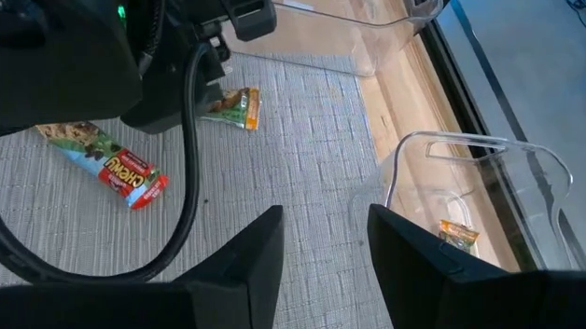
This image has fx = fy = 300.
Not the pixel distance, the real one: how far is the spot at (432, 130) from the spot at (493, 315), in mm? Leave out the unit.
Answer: 371
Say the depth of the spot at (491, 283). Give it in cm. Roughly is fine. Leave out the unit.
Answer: 5
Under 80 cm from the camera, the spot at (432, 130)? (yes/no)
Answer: yes
